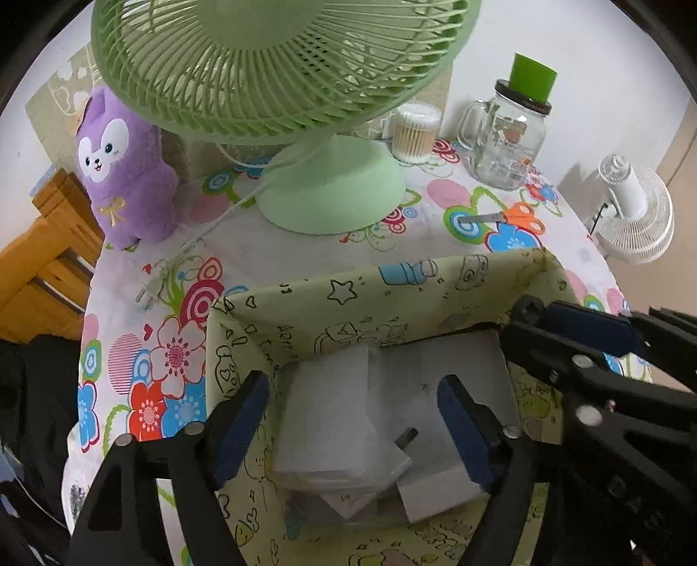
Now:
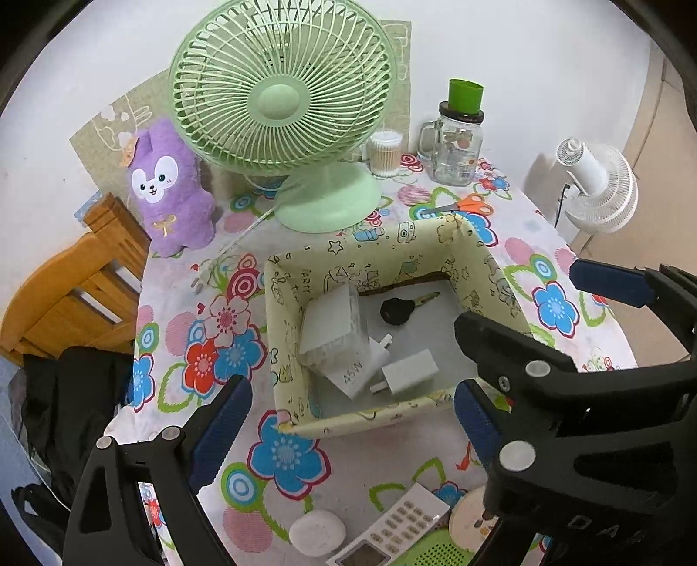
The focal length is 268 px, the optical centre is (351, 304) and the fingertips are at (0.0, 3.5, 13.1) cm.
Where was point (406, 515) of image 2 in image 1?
out of view
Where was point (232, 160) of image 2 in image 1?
[182, 119]
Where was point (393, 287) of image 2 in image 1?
[422, 340]
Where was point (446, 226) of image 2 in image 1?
[530, 268]
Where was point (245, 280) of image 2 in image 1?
[205, 297]
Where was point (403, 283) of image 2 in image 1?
[437, 336]
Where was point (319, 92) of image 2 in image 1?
[336, 7]
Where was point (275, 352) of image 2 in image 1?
[224, 502]
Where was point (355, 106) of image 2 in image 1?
[398, 38]
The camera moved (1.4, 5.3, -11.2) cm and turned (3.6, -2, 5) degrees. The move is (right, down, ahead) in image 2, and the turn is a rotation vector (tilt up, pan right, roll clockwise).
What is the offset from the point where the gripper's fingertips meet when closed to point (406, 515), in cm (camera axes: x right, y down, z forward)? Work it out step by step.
Match in image 1: out of view, so can't triangulate
Estimated depth ~ 18.0 cm
Right of the camera ~ 5.0 cm
Down from the camera ~ 18.9 cm
From the fingertips = (right, down, depth) - fingertips = (5.0, 18.9, 18.0) - (0.0, 3.5, 13.1) = (5.0, 15.4, 4.9) cm
If I closed now, would that point be between the fingertips? no
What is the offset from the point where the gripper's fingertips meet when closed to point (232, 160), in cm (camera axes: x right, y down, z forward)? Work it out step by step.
Match in image 1: (182, 119)
Lens distortion: too large to triangulate
Estimated depth ~ 23.6 cm
Right of the camera ~ -12.7 cm
Down from the camera ~ -15.3 cm
From the fingertips = (right, down, depth) - fingertips = (-12.7, -15.3, 23.6) - (0.0, 3.5, 13.1) = (-12.7, -18.8, 10.5) cm
If I closed now, would that point be between the fingertips? no
